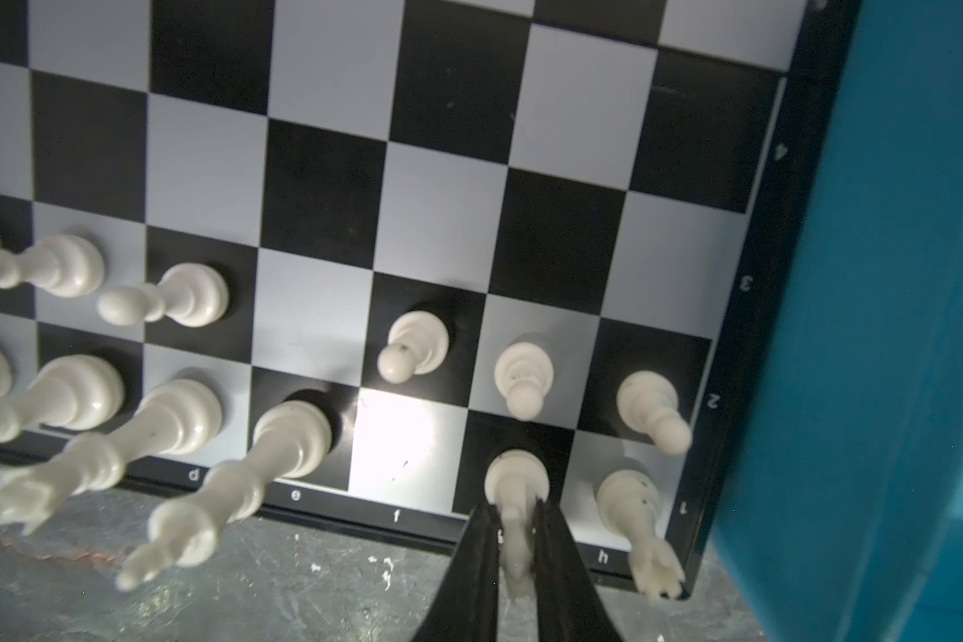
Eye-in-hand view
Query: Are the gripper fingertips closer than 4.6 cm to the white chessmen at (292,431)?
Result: no
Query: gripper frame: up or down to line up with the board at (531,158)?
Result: up
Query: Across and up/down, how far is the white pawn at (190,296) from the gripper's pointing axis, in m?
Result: 0.082 to the left, 0.048 up
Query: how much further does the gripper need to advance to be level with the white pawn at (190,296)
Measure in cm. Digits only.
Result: 2.6
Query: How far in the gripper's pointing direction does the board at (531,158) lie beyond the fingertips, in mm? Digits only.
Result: 40
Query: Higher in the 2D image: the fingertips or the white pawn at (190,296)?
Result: the white pawn at (190,296)
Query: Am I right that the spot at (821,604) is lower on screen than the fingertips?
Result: yes
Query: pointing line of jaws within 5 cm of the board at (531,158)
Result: no
